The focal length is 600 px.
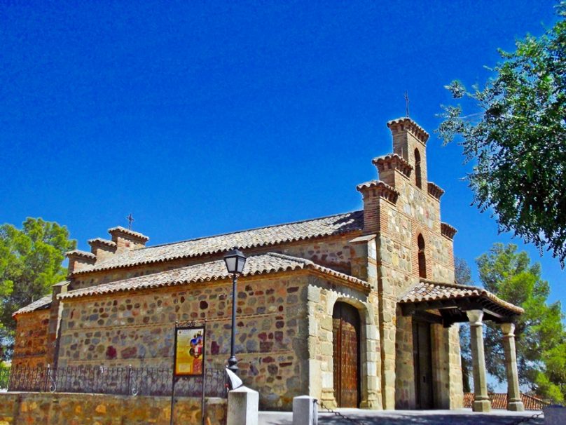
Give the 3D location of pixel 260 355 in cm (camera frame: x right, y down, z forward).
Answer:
(-56, 354, 1476)

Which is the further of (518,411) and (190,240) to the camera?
(190,240)

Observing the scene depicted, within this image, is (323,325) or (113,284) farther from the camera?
(113,284)

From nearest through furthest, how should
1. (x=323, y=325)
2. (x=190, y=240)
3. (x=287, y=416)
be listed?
1. (x=287, y=416)
2. (x=323, y=325)
3. (x=190, y=240)

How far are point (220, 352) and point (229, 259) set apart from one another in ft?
13.6

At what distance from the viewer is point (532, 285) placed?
1244 inches

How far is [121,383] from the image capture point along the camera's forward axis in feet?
53.4

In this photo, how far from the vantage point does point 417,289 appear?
18.5 m

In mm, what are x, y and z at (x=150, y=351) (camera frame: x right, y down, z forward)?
(-3706, 3882, 16688)

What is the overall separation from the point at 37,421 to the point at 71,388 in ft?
8.57

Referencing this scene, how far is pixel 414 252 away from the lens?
64.1ft

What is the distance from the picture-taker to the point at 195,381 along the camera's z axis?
50.3 feet

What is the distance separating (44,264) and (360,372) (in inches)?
958

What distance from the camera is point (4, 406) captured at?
14922mm

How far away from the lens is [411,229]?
19.6 meters

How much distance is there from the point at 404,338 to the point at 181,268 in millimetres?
7411

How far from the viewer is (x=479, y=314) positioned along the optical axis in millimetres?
16547

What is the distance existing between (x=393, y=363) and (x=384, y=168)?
6075 mm

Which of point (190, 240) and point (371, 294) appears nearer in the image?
point (371, 294)

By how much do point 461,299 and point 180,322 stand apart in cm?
788

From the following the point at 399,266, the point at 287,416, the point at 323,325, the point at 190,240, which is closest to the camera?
the point at 287,416

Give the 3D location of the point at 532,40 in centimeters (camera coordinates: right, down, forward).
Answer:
(557, -383, 1332)

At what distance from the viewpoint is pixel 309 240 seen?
18312 millimetres
